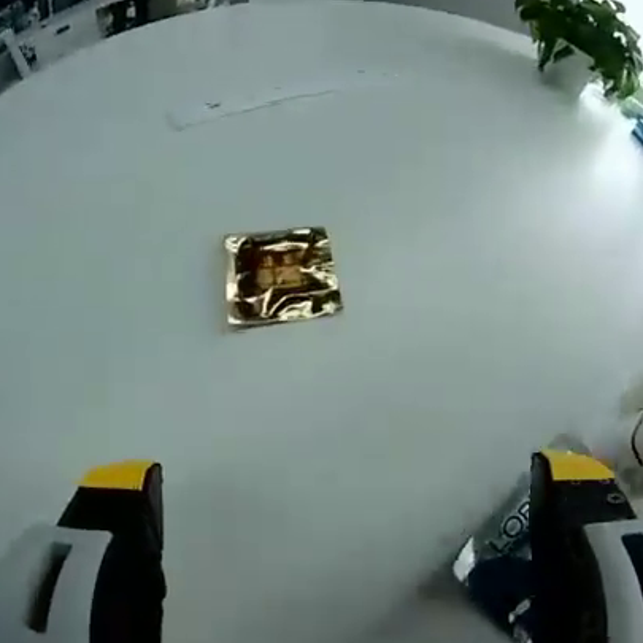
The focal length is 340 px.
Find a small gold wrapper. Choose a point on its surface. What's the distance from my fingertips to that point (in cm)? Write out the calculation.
Where the fingertips would meet: pixel (338, 435), depth ≈ 12.4 cm
Small gold wrapper: pixel (280, 281), depth ≈ 18.8 cm
Forward = object depth − fingertip depth = 18.8 − 12.4 = 6.4 cm
Right of the fingertips ≈ -3.4 cm
Down from the fingertips ≈ -6.4 cm
Distance = √(forward² + right² + down²) = √(6.4² + (-3.4)² + (-6.4)²) = 9.7 cm
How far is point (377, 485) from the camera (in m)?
0.144
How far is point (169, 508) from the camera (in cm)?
12.2
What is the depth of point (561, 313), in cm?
21.1
